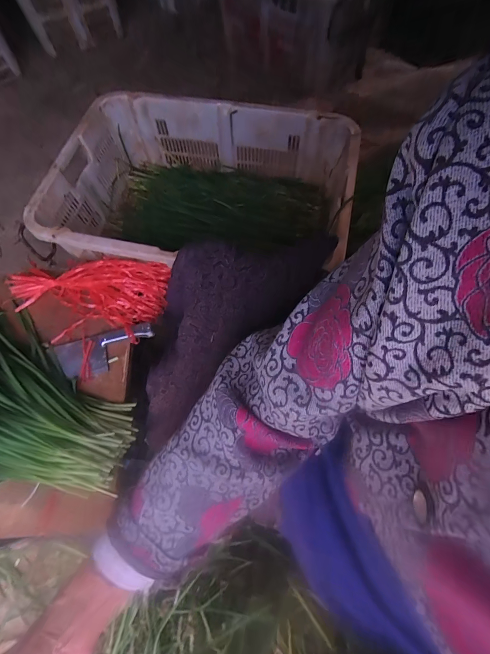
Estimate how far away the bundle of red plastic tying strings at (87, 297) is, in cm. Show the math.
Edges: (6, 283), (168, 283)
Physical size ≈ 34.4 cm
Apparent size = 168 - 6 = 162 px
Focal length ≈ 310 px
Depth = focal length * physical size / apparent size = 310 * 34.4 / 162 = 65.8 cm
